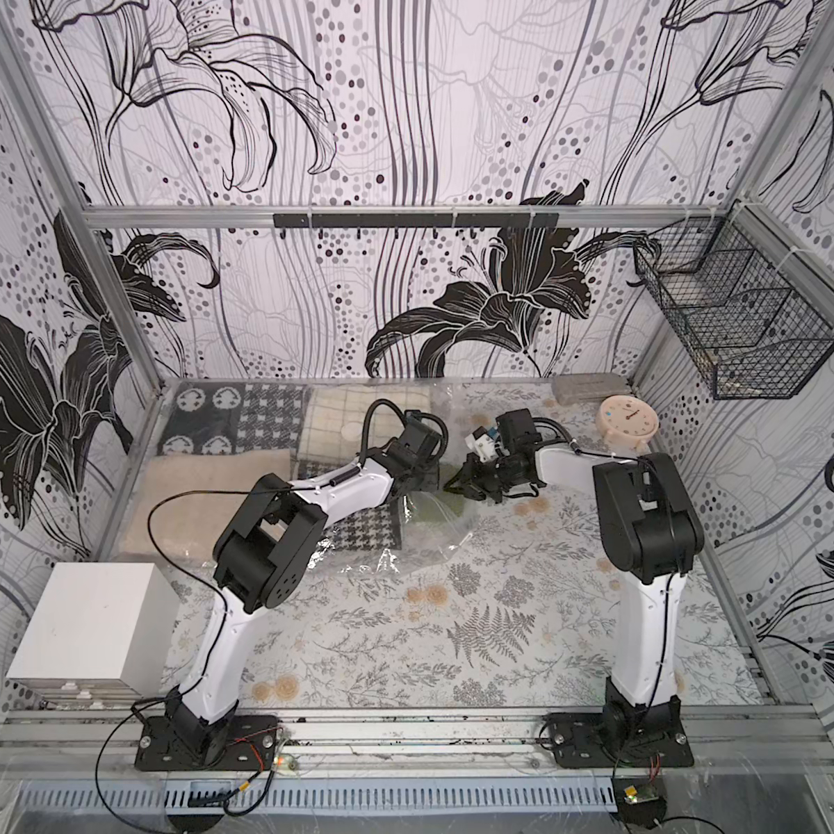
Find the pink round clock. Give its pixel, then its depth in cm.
(625, 415), 112.8 cm
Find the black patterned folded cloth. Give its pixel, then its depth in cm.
(198, 416), 111.4 cm
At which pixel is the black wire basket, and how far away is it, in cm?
(750, 307), 90.9 cm
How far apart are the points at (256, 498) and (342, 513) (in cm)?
12.6
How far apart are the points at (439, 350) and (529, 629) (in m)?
0.647
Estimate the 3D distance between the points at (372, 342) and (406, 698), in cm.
74.7
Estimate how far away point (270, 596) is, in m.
0.557
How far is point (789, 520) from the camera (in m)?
0.829
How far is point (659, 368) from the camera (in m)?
1.203
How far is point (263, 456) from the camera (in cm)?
103.3
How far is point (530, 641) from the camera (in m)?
0.850
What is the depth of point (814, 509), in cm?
77.9
